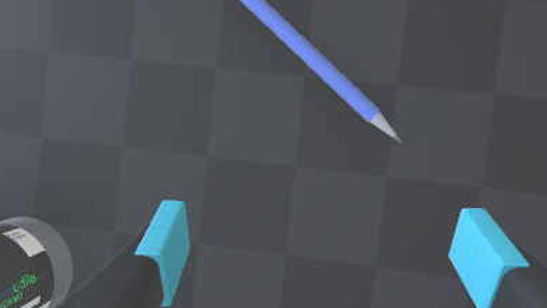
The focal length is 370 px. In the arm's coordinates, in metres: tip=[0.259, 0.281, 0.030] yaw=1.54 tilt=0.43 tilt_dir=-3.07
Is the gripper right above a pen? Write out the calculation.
Pen: pixel (289, 34)
Spot straight below the gripper: (310, 186)
Offset right in the image ≈ -0.012 m
Offset up in the image ≈ 0.072 m
Image right, in the arm's axes = (cos(yaw), sin(yaw)) = (cos(1.54), sin(1.54)) = (0.031, 1.000)
Image up, in the arm's axes = (-sin(yaw), cos(yaw)) = (-1.000, 0.031)
Move = offset right × image right + offset up × image up = -0.012 × (0.031, 1.000) + 0.072 × (-1.000, 0.031) = (-0.072, -0.010) m
New position = tip + move = (0.259, 0.281) + (-0.072, -0.010) = (0.187, 0.271) m
Distance to move = √((-0.072)² + (-0.010)²) = 0.073 m
Lined up (within 0.02 m)? 0.073 ≥ 0.02, so no
